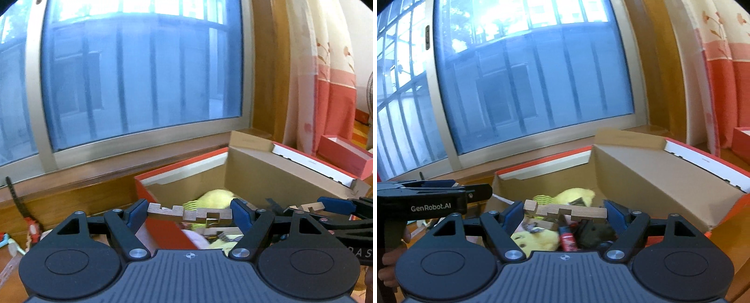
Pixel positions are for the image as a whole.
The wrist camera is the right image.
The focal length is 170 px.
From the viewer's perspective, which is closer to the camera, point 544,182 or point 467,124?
point 544,182

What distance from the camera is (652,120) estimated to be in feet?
1.825

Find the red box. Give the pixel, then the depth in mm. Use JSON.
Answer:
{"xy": [638, 168], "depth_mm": 270}

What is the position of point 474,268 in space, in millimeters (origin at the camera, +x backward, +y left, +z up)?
(-44, 30, -35)

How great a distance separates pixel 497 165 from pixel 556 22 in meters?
0.515

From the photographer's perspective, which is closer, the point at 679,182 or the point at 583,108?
the point at 679,182

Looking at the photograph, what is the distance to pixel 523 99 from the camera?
52.6 cm

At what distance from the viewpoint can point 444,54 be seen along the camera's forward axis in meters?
0.412

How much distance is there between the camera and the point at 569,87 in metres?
0.532

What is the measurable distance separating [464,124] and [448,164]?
0.561 feet

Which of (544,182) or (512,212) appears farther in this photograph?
(544,182)

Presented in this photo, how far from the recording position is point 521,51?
1.540 ft

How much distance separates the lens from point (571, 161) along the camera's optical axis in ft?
1.338

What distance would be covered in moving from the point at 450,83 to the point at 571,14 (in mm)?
481

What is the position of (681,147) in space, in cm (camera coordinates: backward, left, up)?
(-39.9, -31.4, 4.4)

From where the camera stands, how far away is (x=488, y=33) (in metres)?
0.423

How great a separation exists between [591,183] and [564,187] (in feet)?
0.227

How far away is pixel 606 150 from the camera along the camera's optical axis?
0.360 meters
